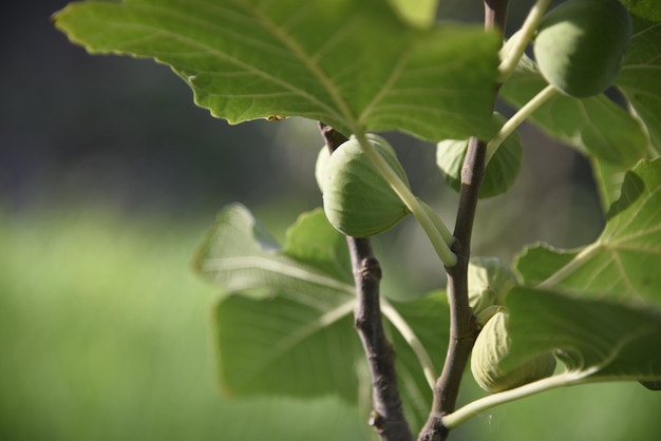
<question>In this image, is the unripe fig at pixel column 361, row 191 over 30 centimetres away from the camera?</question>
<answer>Yes</answer>
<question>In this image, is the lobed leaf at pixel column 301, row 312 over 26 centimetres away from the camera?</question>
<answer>Yes</answer>
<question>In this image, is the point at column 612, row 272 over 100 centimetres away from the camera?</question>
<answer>No</answer>
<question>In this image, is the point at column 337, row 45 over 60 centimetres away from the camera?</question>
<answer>No</answer>
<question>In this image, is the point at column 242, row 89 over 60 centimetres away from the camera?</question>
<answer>No</answer>
